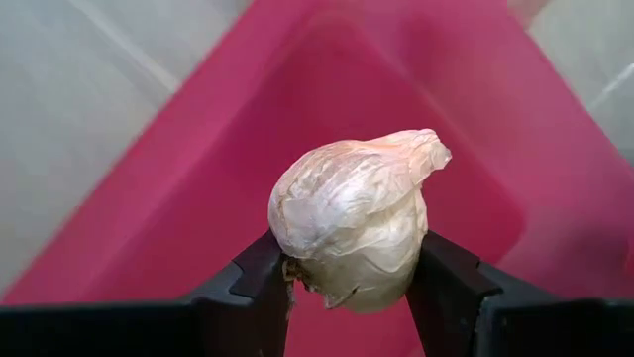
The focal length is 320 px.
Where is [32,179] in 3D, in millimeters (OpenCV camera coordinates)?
(-134, 0, 146)

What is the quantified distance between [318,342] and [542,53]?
19.9 centimetres

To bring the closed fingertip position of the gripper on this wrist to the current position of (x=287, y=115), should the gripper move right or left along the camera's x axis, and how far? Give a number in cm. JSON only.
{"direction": "left", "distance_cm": 2.7}

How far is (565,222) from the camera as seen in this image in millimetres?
188

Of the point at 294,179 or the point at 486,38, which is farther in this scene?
the point at 486,38

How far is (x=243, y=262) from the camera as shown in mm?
73

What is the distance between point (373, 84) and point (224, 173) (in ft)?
0.279

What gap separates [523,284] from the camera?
65mm

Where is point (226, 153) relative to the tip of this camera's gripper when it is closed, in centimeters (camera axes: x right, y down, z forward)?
(-5.7, -3.1, 4.5)

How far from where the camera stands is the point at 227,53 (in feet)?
0.477

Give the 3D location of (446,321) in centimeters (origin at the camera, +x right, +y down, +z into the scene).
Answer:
(2.8, 3.3, 7.3)

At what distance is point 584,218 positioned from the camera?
18.9 cm

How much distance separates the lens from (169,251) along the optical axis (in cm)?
16.0

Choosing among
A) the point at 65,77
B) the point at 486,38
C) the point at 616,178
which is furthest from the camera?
the point at 616,178

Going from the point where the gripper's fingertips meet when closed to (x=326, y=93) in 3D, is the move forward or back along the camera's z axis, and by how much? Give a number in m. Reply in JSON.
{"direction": "forward", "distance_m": 0.046}

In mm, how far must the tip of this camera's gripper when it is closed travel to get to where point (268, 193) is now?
65

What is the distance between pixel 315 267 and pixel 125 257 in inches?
4.88

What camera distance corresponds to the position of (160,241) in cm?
15.8

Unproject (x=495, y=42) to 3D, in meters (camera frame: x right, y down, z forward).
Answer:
(0.088, -0.070, 0.162)

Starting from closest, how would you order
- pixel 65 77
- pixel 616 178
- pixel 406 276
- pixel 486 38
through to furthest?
pixel 406 276
pixel 65 77
pixel 486 38
pixel 616 178

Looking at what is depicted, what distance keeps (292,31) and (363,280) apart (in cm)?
11.7

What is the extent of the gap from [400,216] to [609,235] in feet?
0.627

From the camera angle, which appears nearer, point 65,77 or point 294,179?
point 294,179

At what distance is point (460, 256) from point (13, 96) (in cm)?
18.7

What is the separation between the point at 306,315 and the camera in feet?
0.583

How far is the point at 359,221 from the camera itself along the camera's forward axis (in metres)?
0.078

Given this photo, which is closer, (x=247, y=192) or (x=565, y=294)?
(x=247, y=192)
